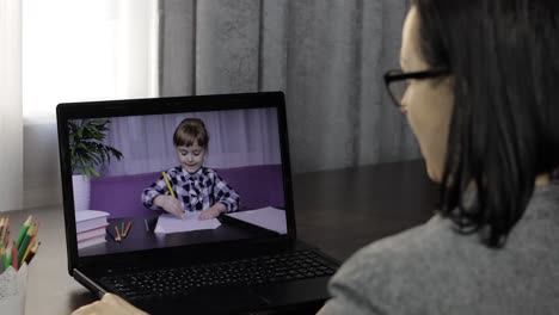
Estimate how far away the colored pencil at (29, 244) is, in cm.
156.2
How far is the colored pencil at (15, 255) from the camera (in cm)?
152.1
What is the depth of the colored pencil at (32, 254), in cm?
156.2
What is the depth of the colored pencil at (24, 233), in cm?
156.7
